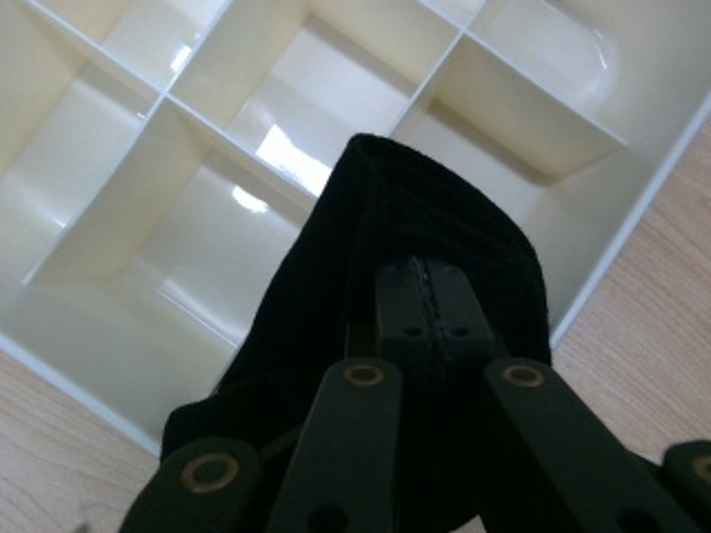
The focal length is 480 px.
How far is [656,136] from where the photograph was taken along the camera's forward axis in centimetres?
12.0

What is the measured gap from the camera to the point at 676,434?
0.587 ft

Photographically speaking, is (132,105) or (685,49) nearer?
(685,49)

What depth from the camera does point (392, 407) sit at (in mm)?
63

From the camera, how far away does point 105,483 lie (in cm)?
17.9

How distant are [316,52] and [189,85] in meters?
0.059

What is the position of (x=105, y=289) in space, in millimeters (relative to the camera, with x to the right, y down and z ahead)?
(-84, 8, 165)

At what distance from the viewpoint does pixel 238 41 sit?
151 mm

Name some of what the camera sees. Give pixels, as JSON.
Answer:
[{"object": "black cloth", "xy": [394, 254]}]

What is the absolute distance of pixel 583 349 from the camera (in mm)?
180

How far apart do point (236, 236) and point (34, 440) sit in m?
0.105

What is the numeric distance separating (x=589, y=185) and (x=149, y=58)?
0.162 meters

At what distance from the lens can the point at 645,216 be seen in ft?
0.600

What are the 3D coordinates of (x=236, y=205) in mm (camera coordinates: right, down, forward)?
(-44, -23, 180)

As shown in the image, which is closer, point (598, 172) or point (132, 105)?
point (598, 172)

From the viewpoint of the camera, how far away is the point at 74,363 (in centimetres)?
11.2

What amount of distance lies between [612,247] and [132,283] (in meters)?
0.156

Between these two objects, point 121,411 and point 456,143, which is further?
point 456,143
